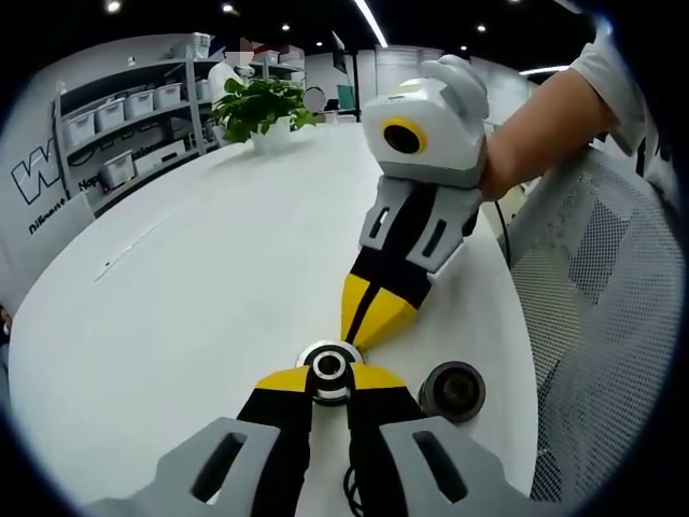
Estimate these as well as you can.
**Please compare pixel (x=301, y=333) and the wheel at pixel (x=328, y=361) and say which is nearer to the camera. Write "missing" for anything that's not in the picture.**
The wheel at pixel (x=328, y=361)

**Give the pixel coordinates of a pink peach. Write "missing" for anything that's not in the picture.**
missing

